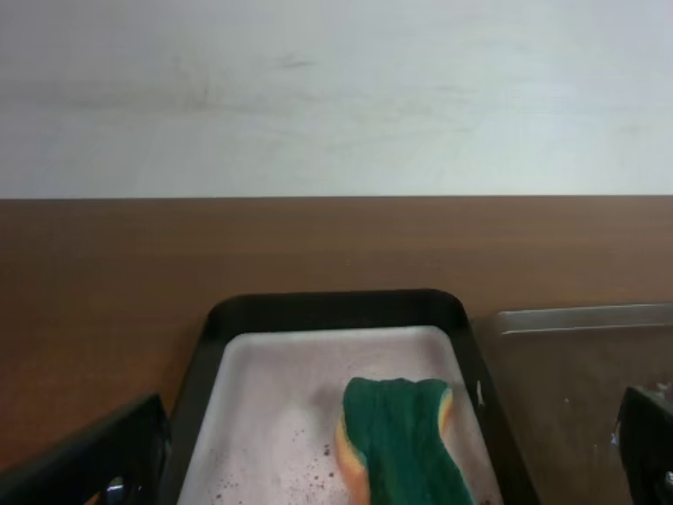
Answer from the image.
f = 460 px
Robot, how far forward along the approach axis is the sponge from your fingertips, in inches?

3.5 in

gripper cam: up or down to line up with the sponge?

down

